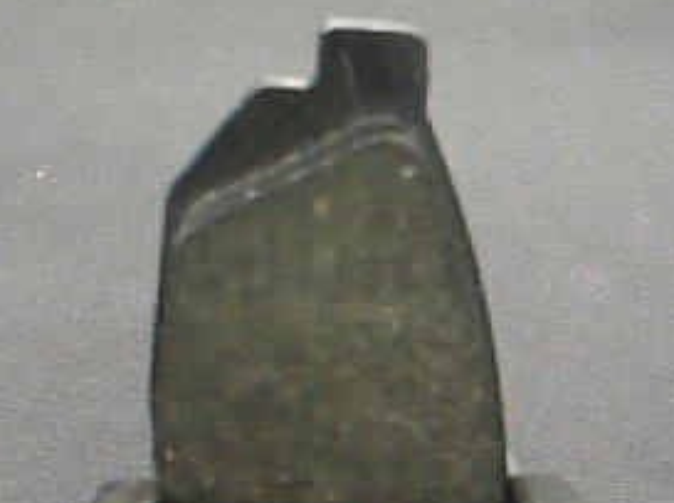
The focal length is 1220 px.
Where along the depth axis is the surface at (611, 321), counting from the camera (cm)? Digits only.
45.3

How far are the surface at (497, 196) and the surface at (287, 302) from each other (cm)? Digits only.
41.2

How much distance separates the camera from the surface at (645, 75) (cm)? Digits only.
57.8

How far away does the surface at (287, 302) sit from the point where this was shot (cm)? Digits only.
11.4

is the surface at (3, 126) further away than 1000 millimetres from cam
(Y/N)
N

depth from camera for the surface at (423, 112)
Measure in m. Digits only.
0.115

